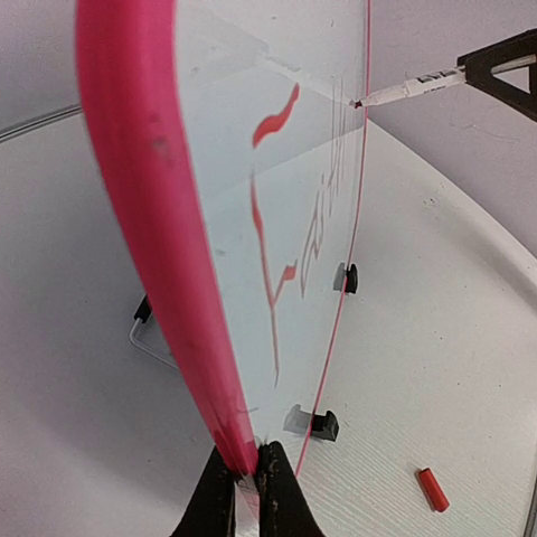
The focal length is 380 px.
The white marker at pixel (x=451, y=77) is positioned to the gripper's right.
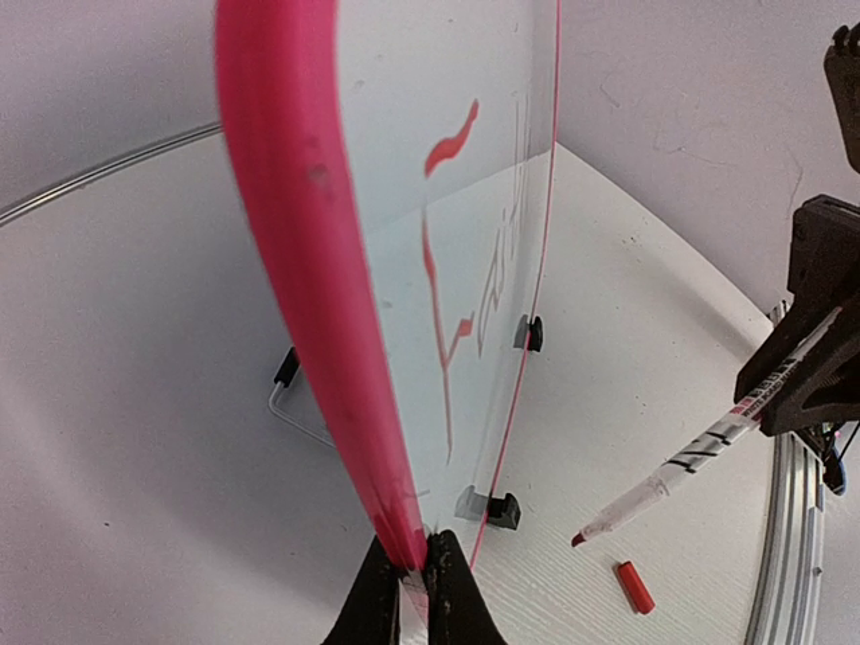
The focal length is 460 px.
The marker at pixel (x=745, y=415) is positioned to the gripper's right.
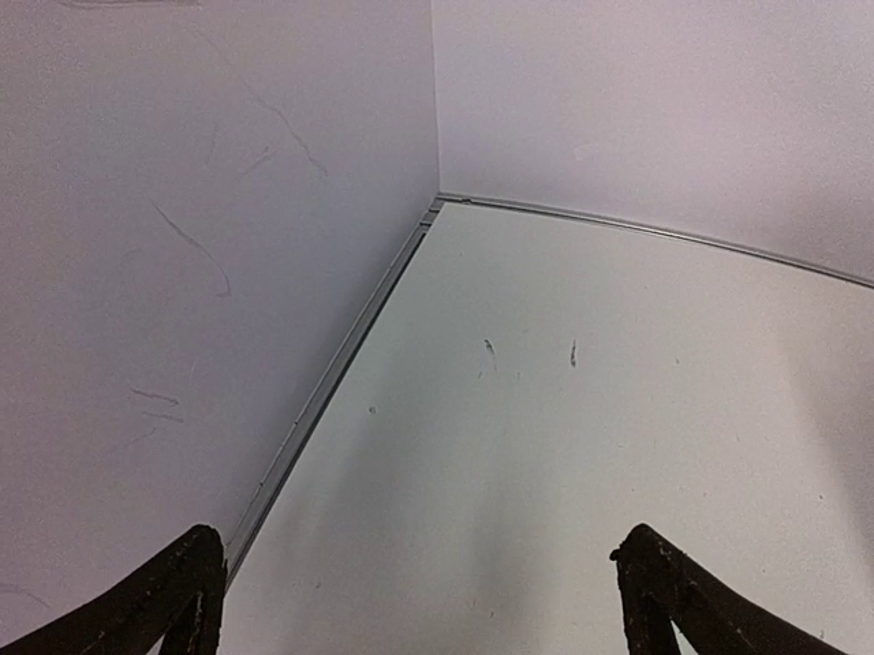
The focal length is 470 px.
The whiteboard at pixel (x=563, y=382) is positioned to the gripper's right.
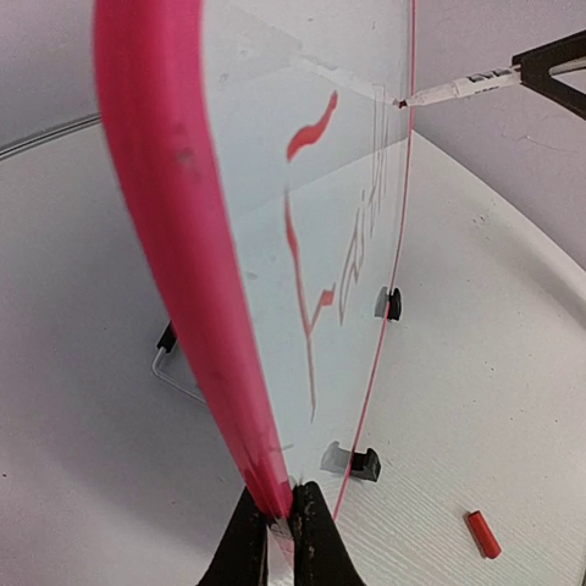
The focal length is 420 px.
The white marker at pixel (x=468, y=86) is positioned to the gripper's right.
